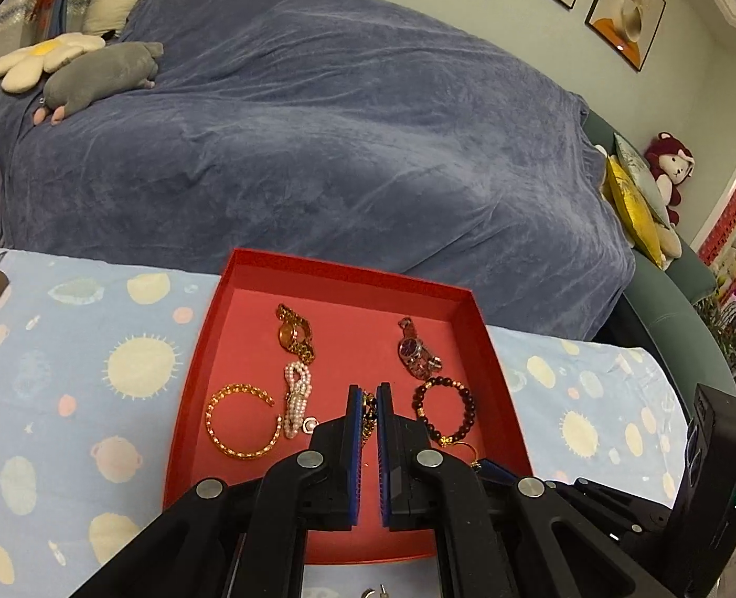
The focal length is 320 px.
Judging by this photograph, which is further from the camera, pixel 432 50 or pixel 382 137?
pixel 432 50

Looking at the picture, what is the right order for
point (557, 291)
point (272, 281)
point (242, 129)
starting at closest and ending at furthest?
point (272, 281) < point (242, 129) < point (557, 291)

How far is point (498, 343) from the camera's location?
357 millimetres

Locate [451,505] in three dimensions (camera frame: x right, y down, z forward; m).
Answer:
(0.018, 0.044, 0.058)

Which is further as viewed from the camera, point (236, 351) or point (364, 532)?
point (236, 351)

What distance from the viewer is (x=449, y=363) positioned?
311mm

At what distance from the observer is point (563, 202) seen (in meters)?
0.920

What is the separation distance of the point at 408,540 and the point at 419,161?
753mm

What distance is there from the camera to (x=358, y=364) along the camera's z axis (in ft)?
0.925

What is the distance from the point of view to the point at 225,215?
2.150 ft

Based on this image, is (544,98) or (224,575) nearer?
(224,575)

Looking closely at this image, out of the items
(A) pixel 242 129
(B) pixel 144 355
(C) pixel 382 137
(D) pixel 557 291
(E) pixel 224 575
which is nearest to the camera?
(E) pixel 224 575

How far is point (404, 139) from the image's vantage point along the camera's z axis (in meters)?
0.808

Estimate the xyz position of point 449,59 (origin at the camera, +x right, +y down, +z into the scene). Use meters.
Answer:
(0.289, -0.870, 0.912)

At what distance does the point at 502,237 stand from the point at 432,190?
0.229 metres

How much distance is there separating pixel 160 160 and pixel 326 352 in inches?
24.29

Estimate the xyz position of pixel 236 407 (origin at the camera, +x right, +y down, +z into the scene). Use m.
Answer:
(-0.098, 0.080, 0.219)

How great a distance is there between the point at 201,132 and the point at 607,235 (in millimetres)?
1292

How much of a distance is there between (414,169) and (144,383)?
682 mm

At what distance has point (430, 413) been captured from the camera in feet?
0.869

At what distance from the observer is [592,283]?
89.3 cm

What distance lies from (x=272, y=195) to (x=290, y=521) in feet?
2.232

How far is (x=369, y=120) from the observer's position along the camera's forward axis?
0.851 metres
